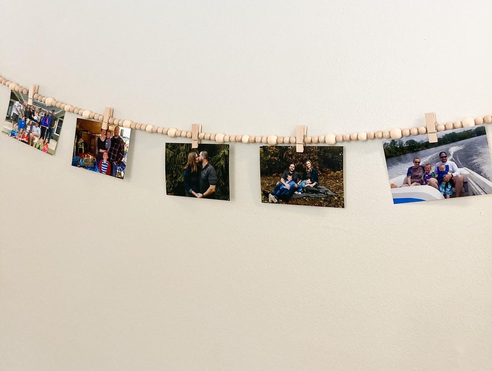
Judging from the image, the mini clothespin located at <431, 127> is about 1.9 in long.
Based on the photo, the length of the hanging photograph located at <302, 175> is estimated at 5.6 in.
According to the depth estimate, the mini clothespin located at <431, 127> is 30.9 in from the camera.
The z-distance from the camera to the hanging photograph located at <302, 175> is 34.3 in.
